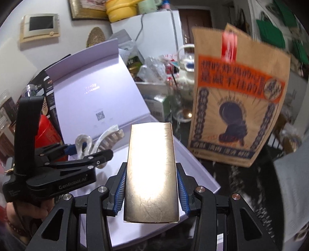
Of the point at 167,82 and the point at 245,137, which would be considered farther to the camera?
the point at 167,82

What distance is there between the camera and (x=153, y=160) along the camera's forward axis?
108 mm

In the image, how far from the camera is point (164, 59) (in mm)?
680

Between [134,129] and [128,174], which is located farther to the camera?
[134,129]

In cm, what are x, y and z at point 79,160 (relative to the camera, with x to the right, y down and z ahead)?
(-9.4, 4.3, 12.9)

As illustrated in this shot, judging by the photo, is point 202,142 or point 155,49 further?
point 155,49

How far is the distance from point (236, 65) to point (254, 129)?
10.7 centimetres

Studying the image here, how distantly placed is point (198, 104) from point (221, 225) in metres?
0.21

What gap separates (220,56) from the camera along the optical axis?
0.12 meters

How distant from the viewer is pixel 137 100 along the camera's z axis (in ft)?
0.96

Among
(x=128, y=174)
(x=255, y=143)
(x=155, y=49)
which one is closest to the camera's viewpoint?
(x=128, y=174)

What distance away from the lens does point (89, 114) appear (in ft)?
0.86

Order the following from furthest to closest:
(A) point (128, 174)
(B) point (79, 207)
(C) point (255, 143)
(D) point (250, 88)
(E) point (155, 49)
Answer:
1. (E) point (155, 49)
2. (C) point (255, 143)
3. (D) point (250, 88)
4. (A) point (128, 174)
5. (B) point (79, 207)

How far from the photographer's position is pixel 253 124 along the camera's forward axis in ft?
0.49

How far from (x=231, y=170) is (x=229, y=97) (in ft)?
0.51

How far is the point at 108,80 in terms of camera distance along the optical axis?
0.29 m

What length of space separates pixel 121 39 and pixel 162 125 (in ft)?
1.53

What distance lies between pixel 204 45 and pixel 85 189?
330 mm

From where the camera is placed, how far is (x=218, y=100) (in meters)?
0.16

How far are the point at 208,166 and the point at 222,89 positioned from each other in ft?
0.51

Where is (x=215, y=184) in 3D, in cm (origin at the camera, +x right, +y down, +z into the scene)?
(8.7, 8.1, 14.2)

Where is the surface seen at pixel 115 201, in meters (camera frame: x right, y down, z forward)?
(-0.026, 0.050, 0.067)

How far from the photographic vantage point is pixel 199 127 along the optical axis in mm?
200
